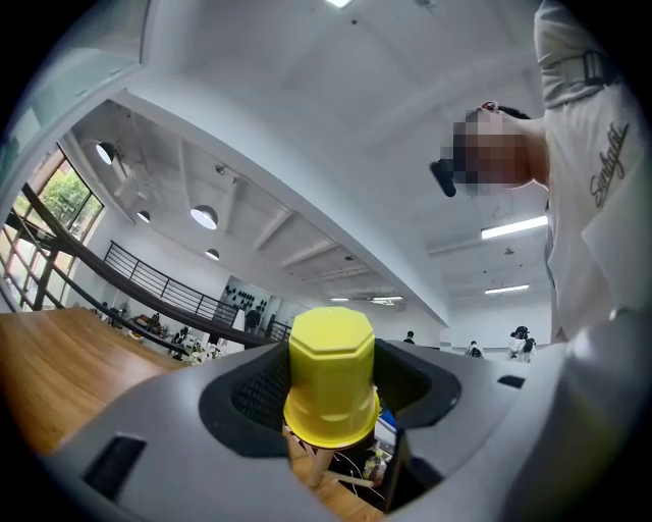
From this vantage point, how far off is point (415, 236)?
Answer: 9.9 feet.
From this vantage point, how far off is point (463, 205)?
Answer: 7.2 feet.
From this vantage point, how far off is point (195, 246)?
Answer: 15.4 feet.
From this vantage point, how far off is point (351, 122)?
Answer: 5.6 feet.
